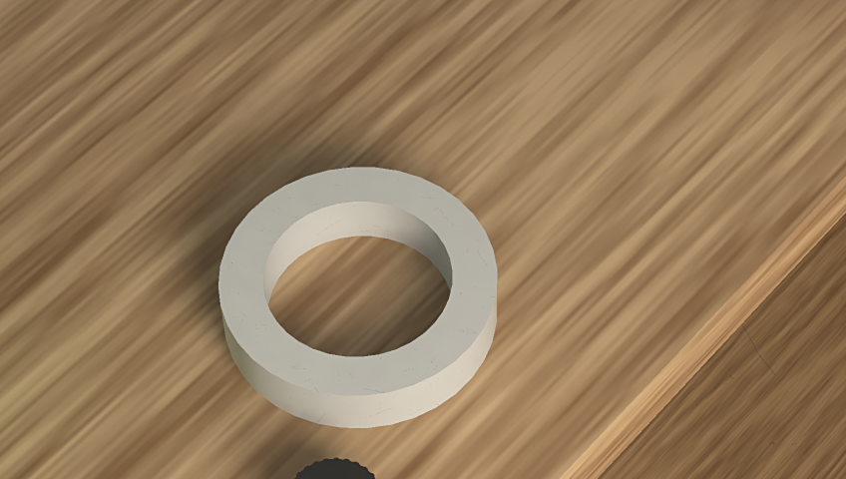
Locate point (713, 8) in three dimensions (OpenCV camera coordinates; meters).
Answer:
(0.131, -0.104, 1.036)

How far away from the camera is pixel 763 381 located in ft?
5.49

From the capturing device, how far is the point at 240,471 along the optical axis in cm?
90.0

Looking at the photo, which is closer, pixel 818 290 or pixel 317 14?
pixel 317 14

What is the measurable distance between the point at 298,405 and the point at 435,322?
63 millimetres

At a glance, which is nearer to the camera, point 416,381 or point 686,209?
point 416,381

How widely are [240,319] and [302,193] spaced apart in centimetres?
6.6

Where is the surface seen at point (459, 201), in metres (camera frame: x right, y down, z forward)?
(0.015, -0.016, 0.945)

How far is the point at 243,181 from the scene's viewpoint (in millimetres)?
984

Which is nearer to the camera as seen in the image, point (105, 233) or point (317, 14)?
point (105, 233)

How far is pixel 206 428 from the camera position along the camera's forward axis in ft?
2.99

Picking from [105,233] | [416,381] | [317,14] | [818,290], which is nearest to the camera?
[416,381]

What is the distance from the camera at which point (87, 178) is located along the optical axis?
98.7cm

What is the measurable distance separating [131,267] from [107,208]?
0.03 m

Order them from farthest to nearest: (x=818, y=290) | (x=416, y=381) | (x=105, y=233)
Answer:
1. (x=818, y=290)
2. (x=105, y=233)
3. (x=416, y=381)

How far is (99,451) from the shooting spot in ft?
2.98

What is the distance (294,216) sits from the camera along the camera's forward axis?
943mm

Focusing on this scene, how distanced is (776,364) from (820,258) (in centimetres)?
10.3

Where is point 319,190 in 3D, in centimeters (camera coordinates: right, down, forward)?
(-4.3, -2.0, 95.0)

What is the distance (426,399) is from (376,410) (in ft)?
0.07

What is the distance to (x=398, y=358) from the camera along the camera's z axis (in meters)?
0.90

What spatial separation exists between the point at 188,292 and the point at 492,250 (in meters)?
0.13

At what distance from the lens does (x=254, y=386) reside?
920 millimetres
